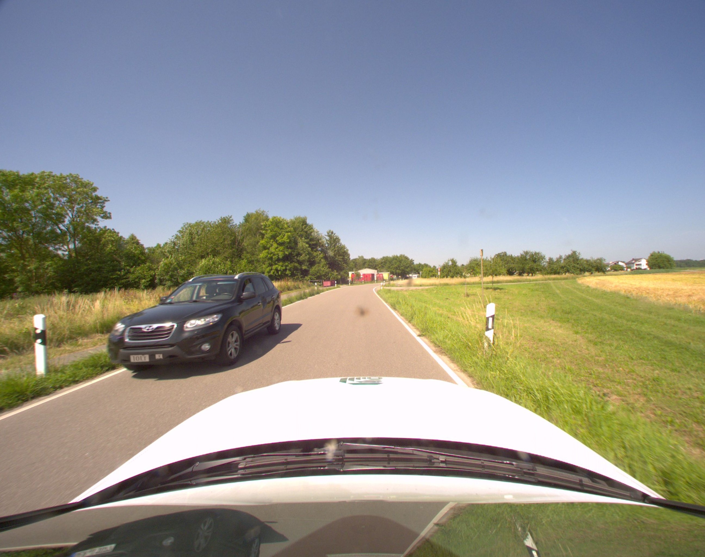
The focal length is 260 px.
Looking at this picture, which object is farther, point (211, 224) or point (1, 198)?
point (211, 224)

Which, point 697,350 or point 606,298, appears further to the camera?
point 606,298

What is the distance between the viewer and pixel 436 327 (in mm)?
7052

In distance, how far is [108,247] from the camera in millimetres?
34551

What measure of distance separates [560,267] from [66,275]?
110 meters

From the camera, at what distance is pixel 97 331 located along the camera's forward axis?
9077 millimetres

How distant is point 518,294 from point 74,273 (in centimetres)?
5866

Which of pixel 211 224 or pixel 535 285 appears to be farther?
pixel 211 224

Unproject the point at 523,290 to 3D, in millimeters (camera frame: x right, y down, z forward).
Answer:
(20952, 1740, 33205)

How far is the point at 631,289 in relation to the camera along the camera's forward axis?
2125cm

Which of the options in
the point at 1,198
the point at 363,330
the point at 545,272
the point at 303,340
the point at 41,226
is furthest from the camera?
the point at 545,272

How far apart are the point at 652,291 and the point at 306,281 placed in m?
35.9

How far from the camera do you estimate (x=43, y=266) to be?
35618mm

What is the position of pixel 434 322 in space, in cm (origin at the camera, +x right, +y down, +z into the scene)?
(222, 130, 761)

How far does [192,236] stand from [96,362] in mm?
48304

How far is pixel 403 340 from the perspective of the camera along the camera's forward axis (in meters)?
6.45

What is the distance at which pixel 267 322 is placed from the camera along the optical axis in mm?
6844

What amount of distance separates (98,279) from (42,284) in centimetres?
584

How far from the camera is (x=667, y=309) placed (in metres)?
13.1

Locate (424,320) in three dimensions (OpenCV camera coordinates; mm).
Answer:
(1820, 1176, 7169)

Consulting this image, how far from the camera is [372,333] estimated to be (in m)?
7.23

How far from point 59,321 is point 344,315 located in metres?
9.31

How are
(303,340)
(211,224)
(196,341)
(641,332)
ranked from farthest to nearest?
(211,224), (641,332), (303,340), (196,341)
